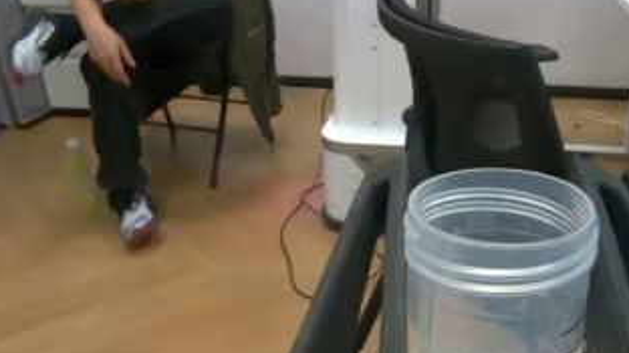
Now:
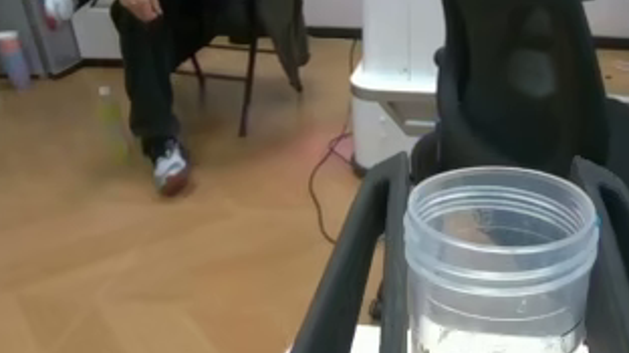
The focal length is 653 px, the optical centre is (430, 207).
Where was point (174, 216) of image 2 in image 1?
[141, 271]
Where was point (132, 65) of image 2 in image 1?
[100, 118]
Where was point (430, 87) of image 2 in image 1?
[400, 142]
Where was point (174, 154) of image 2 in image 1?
[141, 207]
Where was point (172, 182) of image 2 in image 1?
[139, 235]
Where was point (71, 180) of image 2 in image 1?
[35, 233]
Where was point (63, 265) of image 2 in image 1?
[24, 323]
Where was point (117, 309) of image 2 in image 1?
out of view
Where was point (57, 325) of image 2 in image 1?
out of view
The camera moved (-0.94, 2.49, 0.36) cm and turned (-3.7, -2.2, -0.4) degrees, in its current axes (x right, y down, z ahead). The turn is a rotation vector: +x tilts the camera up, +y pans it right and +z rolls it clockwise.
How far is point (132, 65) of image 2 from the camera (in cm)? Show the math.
Match in image 1: (100, 118)
Lens distortion: small
With the camera's turn undone = (100, 118) rotated by (3.7, 2.2, 0.4) degrees = (128, 74)
Disparity in y = 74 - 65 = 9 px, too small to triangulate
Depth ≈ 173.9 cm
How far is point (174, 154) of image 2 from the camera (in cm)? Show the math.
Match in image 1: (141, 207)
Lens distortion: small
With the camera's turn undone = (141, 207) rotated by (3.7, 2.2, 0.4) degrees = (170, 163)
Disparity in y = 163 - 154 = 9 px, too small to triangulate
Depth ≈ 179.9 cm
